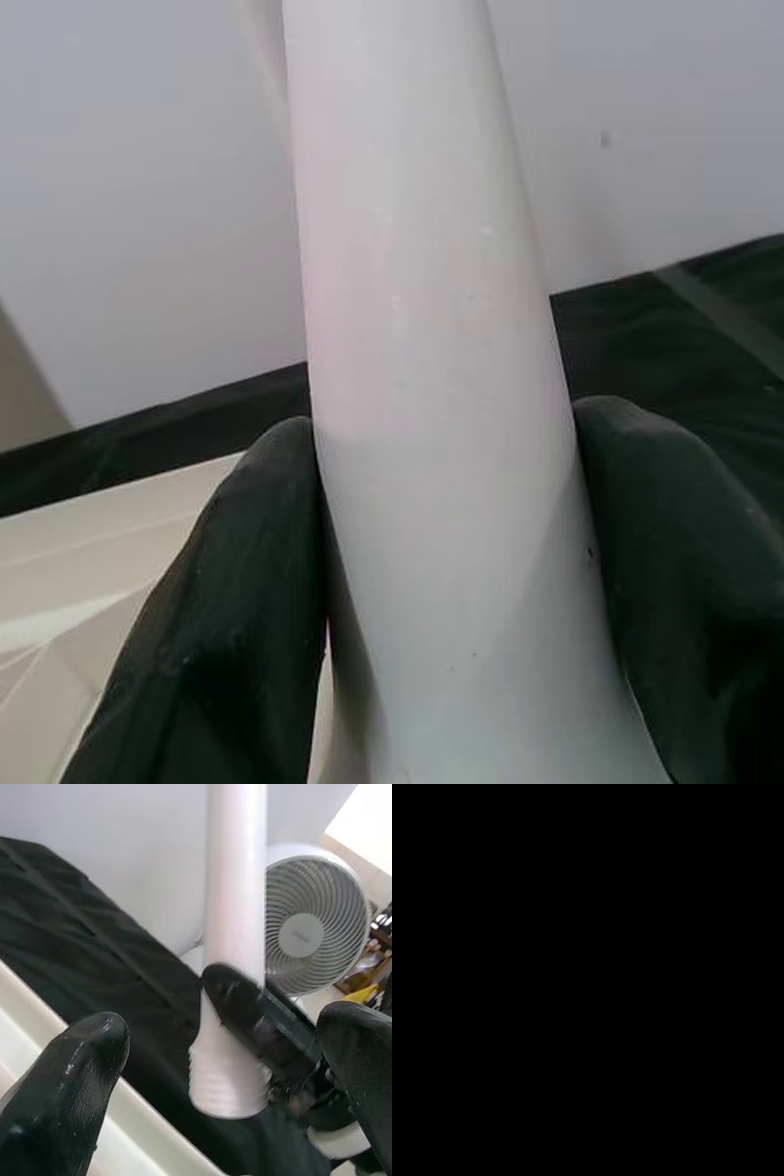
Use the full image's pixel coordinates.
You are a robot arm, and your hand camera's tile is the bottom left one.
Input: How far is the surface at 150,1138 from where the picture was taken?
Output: About 225 millimetres
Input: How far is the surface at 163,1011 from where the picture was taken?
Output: About 362 millimetres
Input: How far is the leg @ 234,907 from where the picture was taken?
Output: About 204 millimetres
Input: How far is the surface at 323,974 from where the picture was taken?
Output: About 604 millimetres
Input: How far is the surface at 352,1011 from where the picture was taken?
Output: About 89 millimetres
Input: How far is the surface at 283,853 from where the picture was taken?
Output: About 519 millimetres
